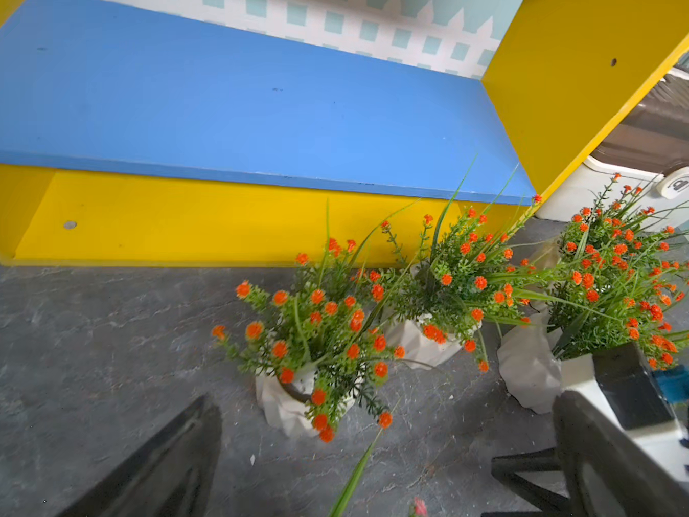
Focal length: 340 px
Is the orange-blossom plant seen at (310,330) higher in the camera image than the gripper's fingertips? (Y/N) Y
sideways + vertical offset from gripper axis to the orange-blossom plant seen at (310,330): Left: 44 millimetres and down: 56 millimetres
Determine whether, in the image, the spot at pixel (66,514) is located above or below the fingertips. Below
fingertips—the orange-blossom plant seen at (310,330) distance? 115 millimetres
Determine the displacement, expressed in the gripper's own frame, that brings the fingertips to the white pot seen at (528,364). Right: 148 millimetres, down: 194 millimetres and forward: 191 millimetres
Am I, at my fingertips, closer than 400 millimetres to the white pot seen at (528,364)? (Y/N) Y
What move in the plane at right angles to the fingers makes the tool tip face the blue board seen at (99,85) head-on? Left: 229 millimetres and up: 56 millimetres
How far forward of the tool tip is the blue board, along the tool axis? 230 millimetres
